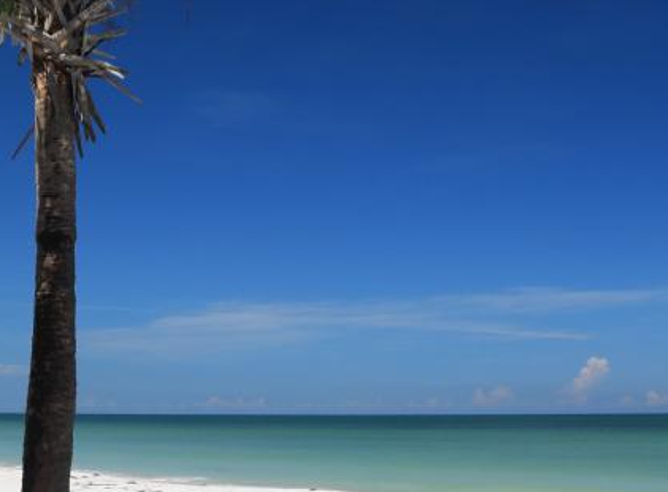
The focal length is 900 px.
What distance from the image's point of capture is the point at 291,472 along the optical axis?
39.0 m

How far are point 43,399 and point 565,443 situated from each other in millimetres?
64706

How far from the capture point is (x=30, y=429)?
6506 millimetres

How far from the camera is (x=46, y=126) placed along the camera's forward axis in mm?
6578

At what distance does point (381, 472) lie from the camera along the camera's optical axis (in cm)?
3947

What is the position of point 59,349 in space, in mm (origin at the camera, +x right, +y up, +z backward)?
(-1997, -757, -6386)

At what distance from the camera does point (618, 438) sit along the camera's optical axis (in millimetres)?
75276

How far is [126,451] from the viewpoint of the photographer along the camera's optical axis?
5412 centimetres

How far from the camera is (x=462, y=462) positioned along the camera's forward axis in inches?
1801

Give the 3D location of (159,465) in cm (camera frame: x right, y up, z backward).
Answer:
(-821, -1031, -4129)

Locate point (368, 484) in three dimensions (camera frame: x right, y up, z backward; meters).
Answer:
(1.25, -8.82, -32.86)

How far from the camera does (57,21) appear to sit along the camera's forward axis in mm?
6482

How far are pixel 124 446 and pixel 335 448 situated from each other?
14.7 m

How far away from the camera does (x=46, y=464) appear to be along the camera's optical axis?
20.8ft

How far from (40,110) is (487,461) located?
4304cm
